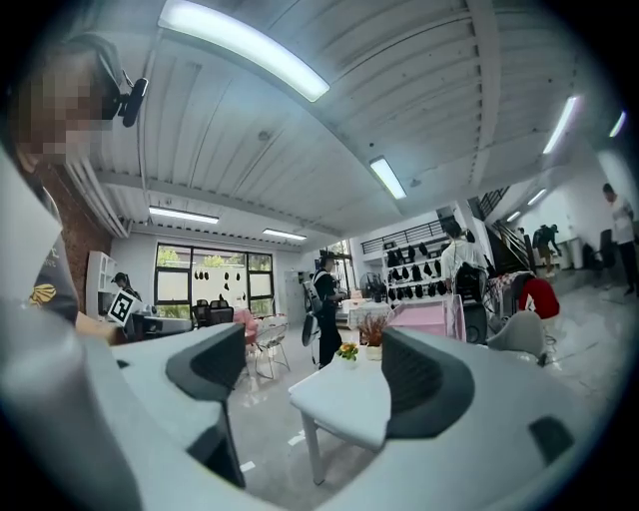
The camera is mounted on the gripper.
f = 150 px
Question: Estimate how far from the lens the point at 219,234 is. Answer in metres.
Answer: 4.06

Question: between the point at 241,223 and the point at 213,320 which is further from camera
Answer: point at 241,223

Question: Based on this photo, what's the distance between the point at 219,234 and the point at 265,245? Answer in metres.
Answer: 1.54

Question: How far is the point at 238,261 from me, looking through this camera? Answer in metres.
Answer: 4.65

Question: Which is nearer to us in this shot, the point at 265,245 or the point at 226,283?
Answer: point at 226,283

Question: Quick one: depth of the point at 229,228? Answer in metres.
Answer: 3.78

